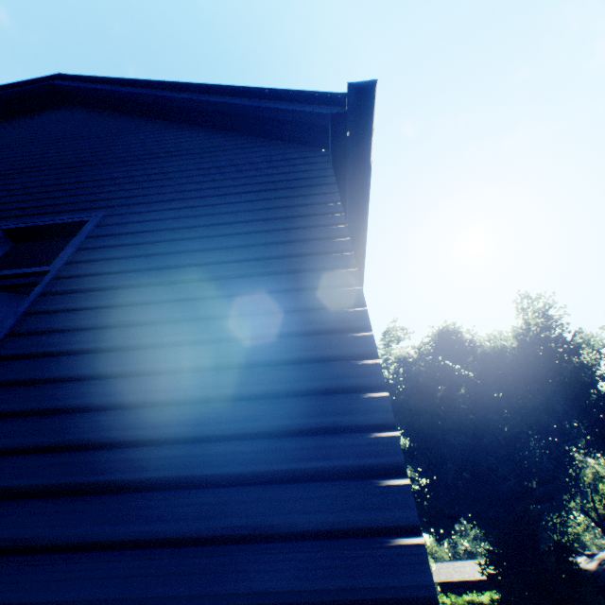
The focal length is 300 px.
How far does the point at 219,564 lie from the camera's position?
96 cm

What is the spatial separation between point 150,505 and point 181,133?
4504 mm

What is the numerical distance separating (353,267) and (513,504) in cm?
3799

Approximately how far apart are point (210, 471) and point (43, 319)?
59.1 inches

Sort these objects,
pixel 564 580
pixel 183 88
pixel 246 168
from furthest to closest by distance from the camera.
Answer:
pixel 564 580 → pixel 183 88 → pixel 246 168

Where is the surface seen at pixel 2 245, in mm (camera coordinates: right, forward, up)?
(-2763, 2785, 527)

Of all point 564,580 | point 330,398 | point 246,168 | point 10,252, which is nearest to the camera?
point 330,398

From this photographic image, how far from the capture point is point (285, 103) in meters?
3.21

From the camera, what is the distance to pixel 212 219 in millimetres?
2473

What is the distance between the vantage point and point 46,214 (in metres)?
2.83

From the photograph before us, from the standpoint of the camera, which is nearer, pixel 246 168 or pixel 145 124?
pixel 246 168

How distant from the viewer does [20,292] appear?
9.77m

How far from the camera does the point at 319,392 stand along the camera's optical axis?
133cm

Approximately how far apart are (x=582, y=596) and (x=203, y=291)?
3655cm

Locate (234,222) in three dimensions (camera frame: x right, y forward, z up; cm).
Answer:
(-54, 241, 64)

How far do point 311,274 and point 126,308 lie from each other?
1.14 meters

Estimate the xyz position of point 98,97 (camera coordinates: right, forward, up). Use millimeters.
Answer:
(-3733, 5543, 3750)

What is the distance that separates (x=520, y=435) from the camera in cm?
2752

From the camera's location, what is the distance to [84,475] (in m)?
1.18

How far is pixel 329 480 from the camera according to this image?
3.59ft

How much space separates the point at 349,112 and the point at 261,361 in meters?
2.58

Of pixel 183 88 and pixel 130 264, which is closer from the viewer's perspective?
pixel 130 264

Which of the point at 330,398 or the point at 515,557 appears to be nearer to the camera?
the point at 330,398
